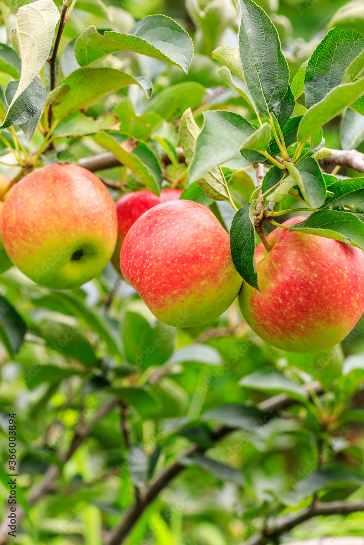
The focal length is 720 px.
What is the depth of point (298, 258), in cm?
42.7
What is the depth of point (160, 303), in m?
0.439
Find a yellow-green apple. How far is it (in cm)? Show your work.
Location: (180, 263)
Edges: (153, 207), (209, 320)
Size in the image = √((209 − 153)² + (320 − 207)²) = 126 px
Actual size ≈ 7.7 cm
Distance from the camera = focal length × actual size / size in the image = 720 × 7.7 / 126 = 44.0 cm
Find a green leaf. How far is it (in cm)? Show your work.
Location: (139, 42)
Edges: (76, 44), (191, 41)
Size in the image = √((191 − 76)² + (44 − 41)²) = 115 px
Actual size ≈ 7.3 cm
Distance from the camera = focal length × actual size / size in the image = 720 × 7.3 / 115 = 45.7 cm
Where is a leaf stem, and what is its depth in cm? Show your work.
Location: (228, 190)
Edges: (219, 164), (236, 211)
Size in the image = √((236 − 219)² + (211 − 164)²) = 50 px
Actual size ≈ 3.1 cm
Distance from the camera = focal length × actual size / size in the image = 720 × 3.1 / 50 = 44.6 cm
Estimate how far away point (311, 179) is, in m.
0.399
